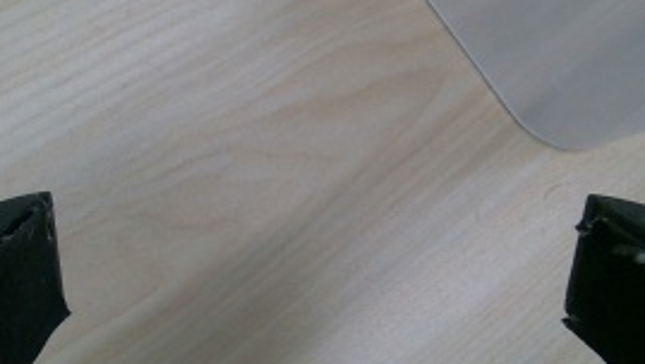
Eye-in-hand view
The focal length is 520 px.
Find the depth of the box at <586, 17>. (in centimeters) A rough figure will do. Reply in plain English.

The distance from the camera to the box at <586, 17> is 22 cm.

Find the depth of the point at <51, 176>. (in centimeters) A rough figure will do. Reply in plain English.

The distance from the camera to the point at <51, 176> is 16 cm.

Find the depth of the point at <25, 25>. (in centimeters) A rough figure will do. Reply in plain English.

The distance from the camera to the point at <25, 25> is 17 cm.

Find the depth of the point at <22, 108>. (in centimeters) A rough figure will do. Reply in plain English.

The distance from the camera to the point at <22, 108> is 16 cm.

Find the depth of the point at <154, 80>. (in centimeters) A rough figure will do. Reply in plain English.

The distance from the camera to the point at <154, 80> is 18 cm.

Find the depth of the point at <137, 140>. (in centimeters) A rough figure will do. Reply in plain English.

The distance from the camera to the point at <137, 140> is 17 cm.

